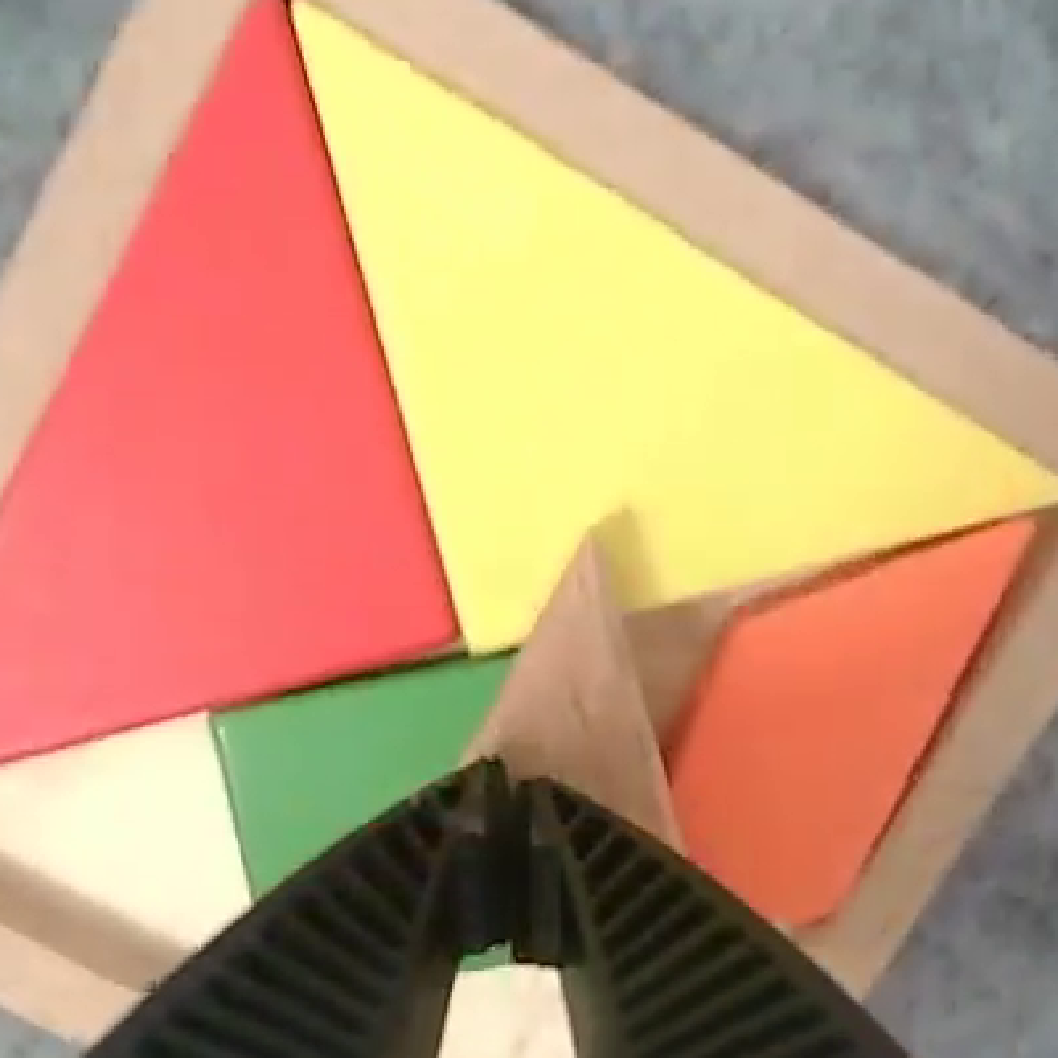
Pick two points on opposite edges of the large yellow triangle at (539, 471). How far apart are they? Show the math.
True size ≈ 4.5 cm
Endpoints: (456, 603), (686, 241)
Size in pixels = √((686 - 456)² + (603 - 241)²) = 429 px
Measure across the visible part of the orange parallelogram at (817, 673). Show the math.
True size ≈ 2.6 cm
Endpoints: (727, 623), (933, 737)
Size in pixels = √((933 - 727)² + (737 - 623)²) = 235 px
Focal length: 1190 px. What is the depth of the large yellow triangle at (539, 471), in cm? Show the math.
Depth = focal length · true size / size in pixels = 1190 · 4.5 / 429 = 12.5 cm
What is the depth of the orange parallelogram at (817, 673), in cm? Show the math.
Depth = focal length · true size / size in pixels = 1190 · 2.6 / 235 = 13.2 cm
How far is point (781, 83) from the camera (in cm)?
12.8
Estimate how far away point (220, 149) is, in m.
0.12
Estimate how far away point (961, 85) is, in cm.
12.8
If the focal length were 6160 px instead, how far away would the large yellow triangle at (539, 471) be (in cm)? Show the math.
Depth = focal length · true size / size in pixels = 6160 · 4.5 / 429 = 64.6 cm
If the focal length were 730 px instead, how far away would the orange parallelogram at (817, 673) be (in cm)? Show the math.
Depth = focal length · true size / size in pixels = 730 · 2.6 / 235 = 8.1 cm
